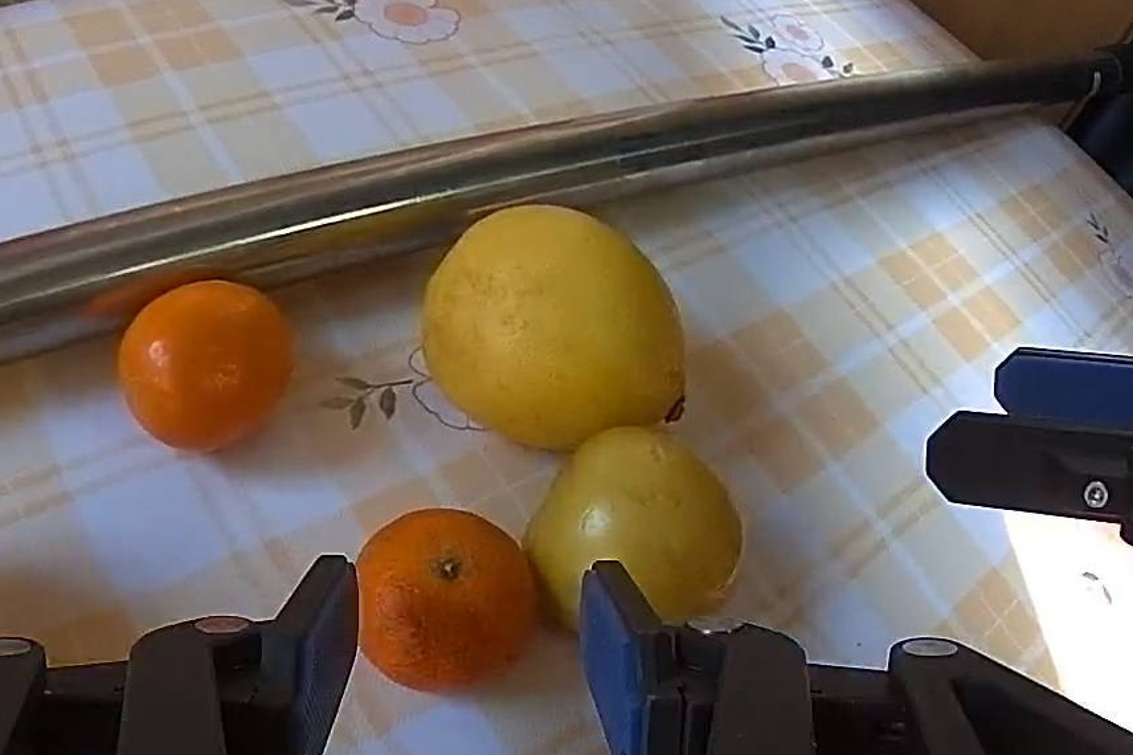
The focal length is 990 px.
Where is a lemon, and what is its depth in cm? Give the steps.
Location: (635, 527)
Opposite edges: (526, 533), (740, 517)
Apparent size = √((740 − 526)² + (533 − 517)²) = 215 px
True size ≈ 4.4 cm
Distance = focal length × true size / apparent size = 990 × 4.4 / 215 = 20.3 cm
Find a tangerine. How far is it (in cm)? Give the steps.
Location: (445, 596)
Opposite edges: (444, 507), (454, 692)
Apparent size = √((454 − 444)² + (692 − 507)²) = 185 px
True size ≈ 3.7 cm
Distance = focal length × true size / apparent size = 990 × 3.7 / 185 = 19.8 cm
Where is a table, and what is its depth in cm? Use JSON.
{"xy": [814, 273], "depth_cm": 31.4}
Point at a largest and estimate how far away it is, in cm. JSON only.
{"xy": [549, 323], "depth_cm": 20.9}
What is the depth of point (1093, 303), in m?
0.359
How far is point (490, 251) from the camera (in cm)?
21.6
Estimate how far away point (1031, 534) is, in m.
0.268
